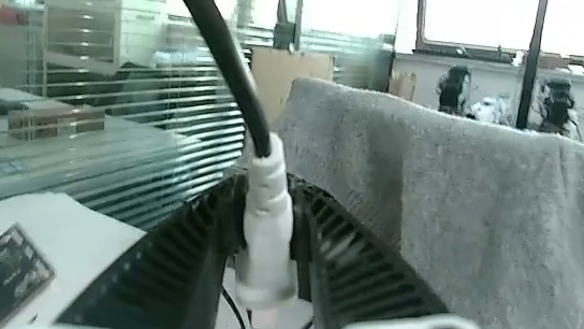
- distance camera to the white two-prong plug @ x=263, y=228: 11.6 centimeters
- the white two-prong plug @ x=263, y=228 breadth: 1.2 centimeters
